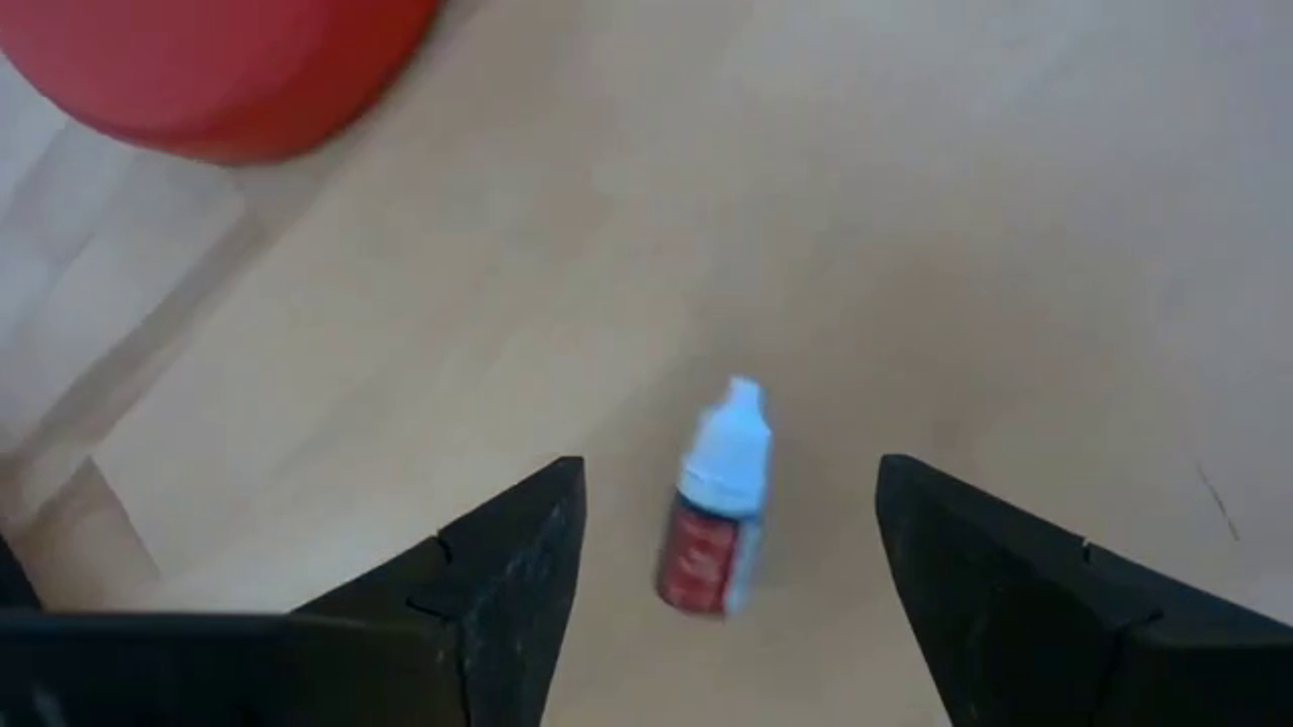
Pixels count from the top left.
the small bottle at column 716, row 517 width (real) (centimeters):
1.9
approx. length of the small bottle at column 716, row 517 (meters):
0.054
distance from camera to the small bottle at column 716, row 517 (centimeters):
14.3
